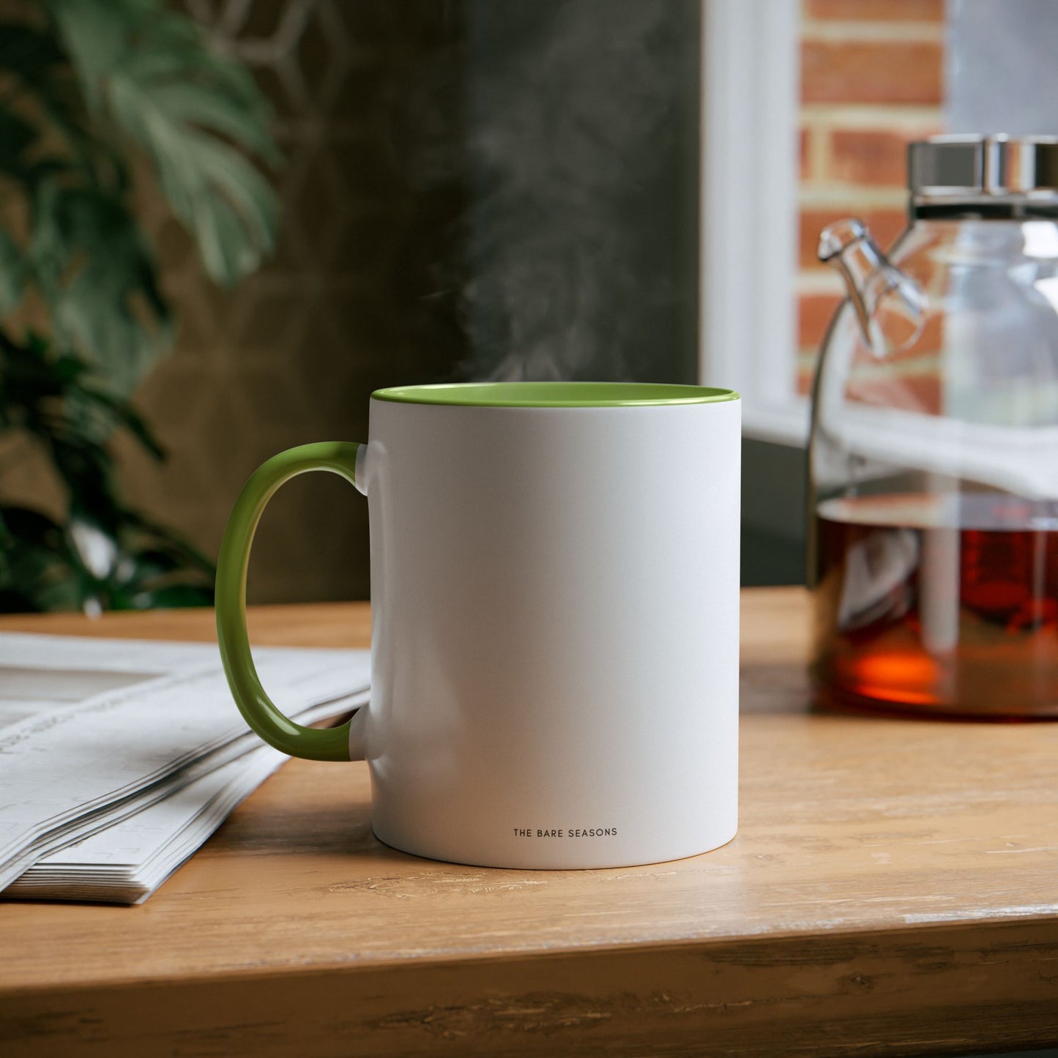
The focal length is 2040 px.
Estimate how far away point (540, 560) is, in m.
0.413
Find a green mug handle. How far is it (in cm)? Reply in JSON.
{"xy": [236, 600], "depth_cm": 44.6}
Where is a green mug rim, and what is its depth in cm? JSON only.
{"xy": [556, 395], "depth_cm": 47.4}
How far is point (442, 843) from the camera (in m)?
0.428
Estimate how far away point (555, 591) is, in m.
0.413
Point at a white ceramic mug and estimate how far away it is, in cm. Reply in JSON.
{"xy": [534, 619], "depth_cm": 41.4}
